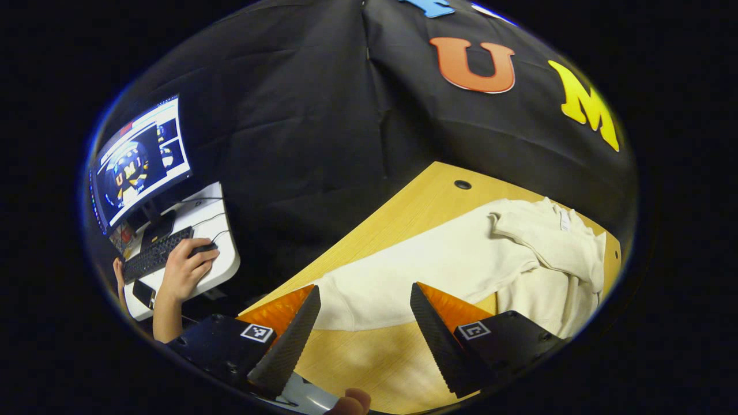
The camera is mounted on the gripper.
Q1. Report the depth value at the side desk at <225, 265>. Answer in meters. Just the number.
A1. 0.263

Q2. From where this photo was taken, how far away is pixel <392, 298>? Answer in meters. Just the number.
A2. 0.231

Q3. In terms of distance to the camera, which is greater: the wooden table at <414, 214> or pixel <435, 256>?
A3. wooden table at <414, 214>

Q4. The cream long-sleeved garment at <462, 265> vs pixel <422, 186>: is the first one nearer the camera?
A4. yes

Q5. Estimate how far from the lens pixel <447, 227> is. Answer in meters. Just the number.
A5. 0.338

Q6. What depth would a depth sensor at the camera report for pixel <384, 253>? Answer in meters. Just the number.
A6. 0.299

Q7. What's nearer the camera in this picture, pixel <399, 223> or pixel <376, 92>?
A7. pixel <399, 223>

